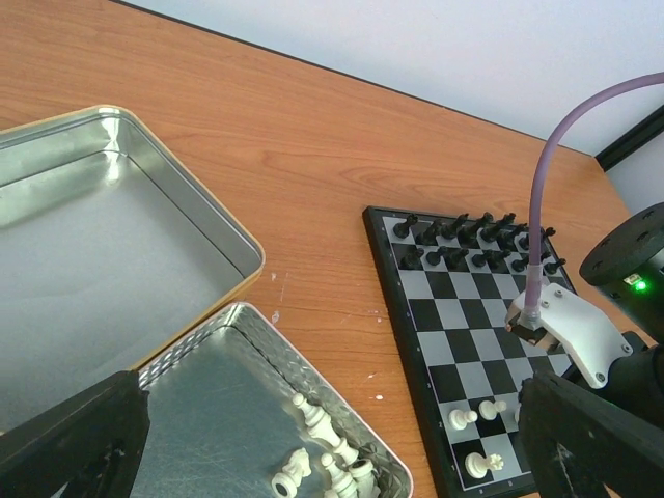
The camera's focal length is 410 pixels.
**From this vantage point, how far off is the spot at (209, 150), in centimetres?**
40.3 cm

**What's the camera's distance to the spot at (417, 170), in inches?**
20.8 in

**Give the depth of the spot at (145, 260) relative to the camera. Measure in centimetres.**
31.7 cm

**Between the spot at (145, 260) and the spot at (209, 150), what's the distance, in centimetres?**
14.0 cm

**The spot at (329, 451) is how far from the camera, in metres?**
0.290 m

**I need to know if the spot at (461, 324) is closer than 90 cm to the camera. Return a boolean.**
true

